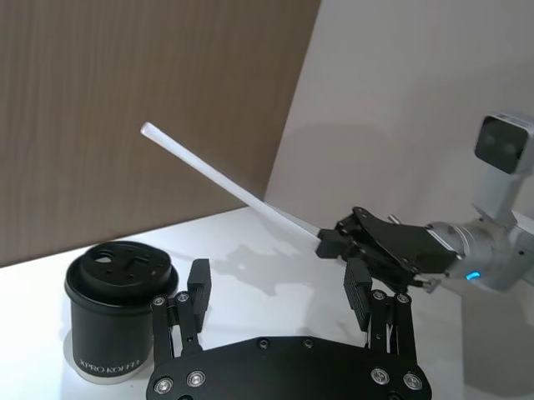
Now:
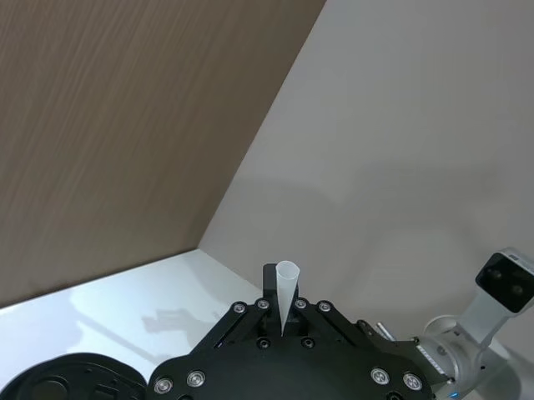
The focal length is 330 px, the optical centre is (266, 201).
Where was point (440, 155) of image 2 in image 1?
[491, 14]
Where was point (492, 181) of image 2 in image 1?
out of view
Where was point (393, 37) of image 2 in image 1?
out of view
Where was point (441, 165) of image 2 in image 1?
[495, 26]
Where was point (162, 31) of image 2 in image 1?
out of view
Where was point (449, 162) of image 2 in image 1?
[504, 19]
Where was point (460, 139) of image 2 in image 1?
out of view
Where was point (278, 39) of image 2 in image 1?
out of view
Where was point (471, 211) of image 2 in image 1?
out of view
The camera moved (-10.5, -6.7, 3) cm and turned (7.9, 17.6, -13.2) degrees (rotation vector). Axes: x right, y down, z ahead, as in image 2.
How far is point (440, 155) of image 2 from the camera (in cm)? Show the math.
Match in image 1: (491, 14)
Lens distortion: small
Corrected for the turn = (491, 14) rotated by (-7.9, -17.6, 13.2) degrees = (382, 126)
Parallax in x = 382 − 440 = -58 px
Pixels from centre = 382 − 266 = 116 px
Depth = (focal length × move right − pixels from centre × move ahead) / parallax = (330 × (-10.5) − 116 × 3) / (-58) = (-3465 − 348) / (-58) = -3813 / (-58) = 65.7 cm
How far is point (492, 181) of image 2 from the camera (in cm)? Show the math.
Match in image 1: out of view, so can't triangulate
Depth by eye ≈ 63.2 cm
